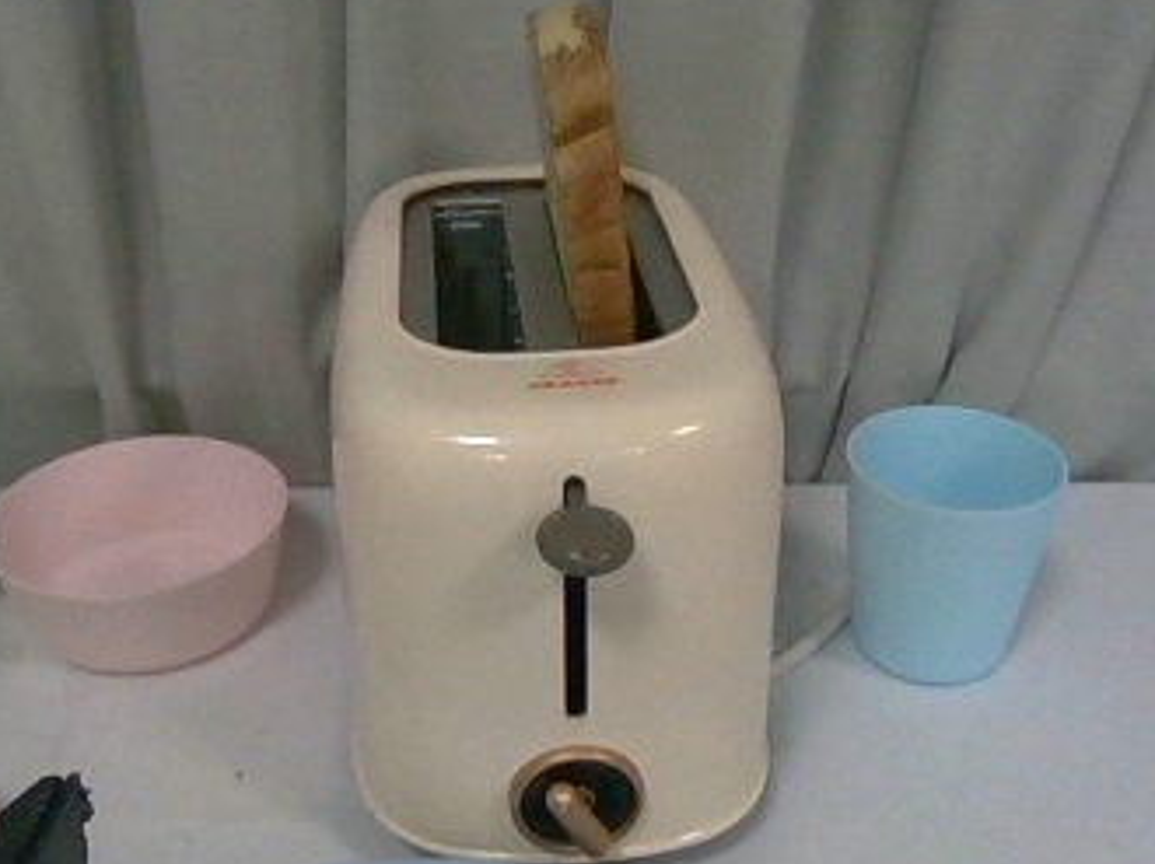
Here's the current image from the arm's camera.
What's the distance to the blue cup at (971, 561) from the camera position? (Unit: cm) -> approx. 47.9 centimeters
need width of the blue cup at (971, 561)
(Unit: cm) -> approx. 6.7 centimeters
